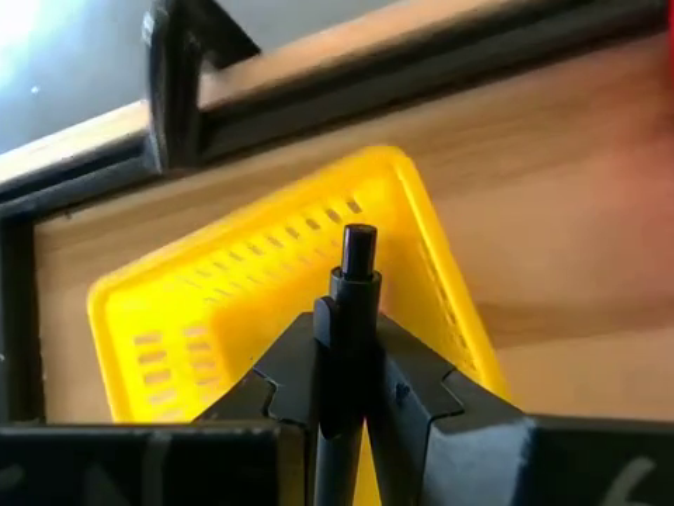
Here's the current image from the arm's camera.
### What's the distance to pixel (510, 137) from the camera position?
17.3 centimetres

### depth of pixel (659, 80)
16.3 centimetres

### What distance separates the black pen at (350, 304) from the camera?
8.4 centimetres

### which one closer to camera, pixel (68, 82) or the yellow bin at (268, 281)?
the yellow bin at (268, 281)

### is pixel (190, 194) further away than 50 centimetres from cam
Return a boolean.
false

